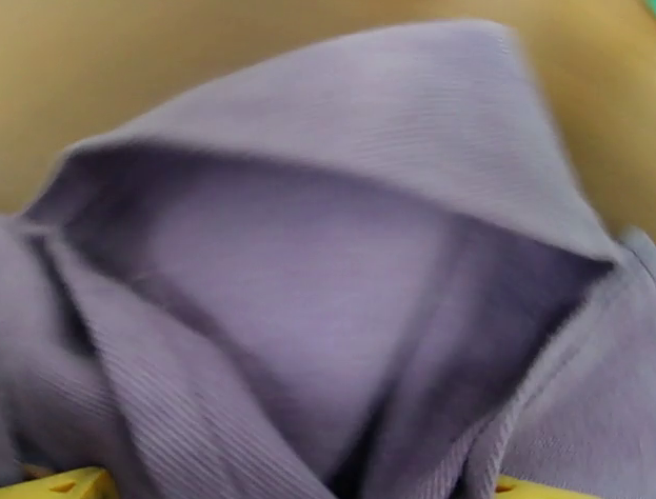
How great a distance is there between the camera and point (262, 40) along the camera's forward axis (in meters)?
0.14

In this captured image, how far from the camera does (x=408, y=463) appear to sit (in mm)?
97

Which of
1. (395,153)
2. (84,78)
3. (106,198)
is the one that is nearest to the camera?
(395,153)

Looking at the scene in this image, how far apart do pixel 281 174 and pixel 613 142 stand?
11.0 cm

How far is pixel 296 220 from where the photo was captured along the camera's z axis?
110 mm

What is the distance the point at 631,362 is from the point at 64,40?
0.24 meters

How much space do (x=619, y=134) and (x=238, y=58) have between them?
0.13 meters

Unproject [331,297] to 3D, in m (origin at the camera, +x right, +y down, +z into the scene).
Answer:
(0.001, 0.011, 0.106)

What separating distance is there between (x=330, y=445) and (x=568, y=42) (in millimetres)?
154

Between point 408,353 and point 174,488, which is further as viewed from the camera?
point 408,353

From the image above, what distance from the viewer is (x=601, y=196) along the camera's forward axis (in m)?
0.12

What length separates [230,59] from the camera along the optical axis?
13.8cm

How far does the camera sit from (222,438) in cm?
7.8

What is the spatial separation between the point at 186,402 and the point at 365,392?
0.04 metres

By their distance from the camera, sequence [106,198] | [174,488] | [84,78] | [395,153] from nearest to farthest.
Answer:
1. [174,488]
2. [395,153]
3. [106,198]
4. [84,78]

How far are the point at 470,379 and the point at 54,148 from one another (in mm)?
159

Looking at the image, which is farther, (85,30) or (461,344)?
(85,30)

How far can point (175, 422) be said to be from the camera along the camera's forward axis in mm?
77

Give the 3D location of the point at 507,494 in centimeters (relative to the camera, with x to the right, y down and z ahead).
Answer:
(3.8, 4.9, 7.5)

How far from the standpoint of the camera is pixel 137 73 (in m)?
0.14

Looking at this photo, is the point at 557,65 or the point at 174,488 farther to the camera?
the point at 557,65

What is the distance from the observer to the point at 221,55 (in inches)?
5.44

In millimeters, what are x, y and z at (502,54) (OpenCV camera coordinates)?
(49, -53, 105)
